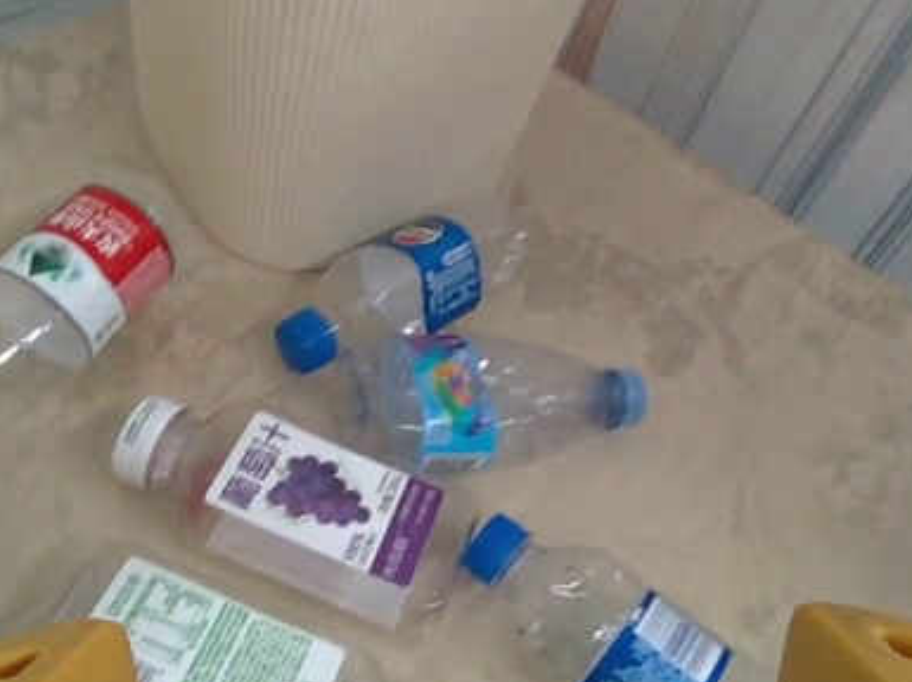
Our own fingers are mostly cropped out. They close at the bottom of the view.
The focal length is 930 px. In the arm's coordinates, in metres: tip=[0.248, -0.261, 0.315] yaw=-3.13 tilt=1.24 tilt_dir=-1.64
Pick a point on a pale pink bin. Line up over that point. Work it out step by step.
Pale pink bin: pixel (361, 13)
Going straight down, the gripper lands: below the image
Offset right in the image ≈ -0.015 m
Offset up in the image ≈ 0.339 m
Image right, in the arm's axes = (cos(yaw), sin(yaw)) = (cos(-3.13), sin(-3.13)) = (-1.000, -0.012)
Image up, in the arm's axes = (-sin(yaw), cos(yaw)) = (0.012, -1.000)
Move = offset right * image right + offset up * image up = -0.015 * (-1.000, -0.012) + 0.339 * (0.012, -1.000) = (0.019, -0.339) m
New position = tip + move = (0.248, -0.261) + (0.019, -0.339) = (0.267, -0.600) m
Distance to move = sqrt(0.019^2 + (-0.339)^2) = 0.340 m
Lined up to begin with (within 0.02 m)? 0.340 >= 0.02, so no
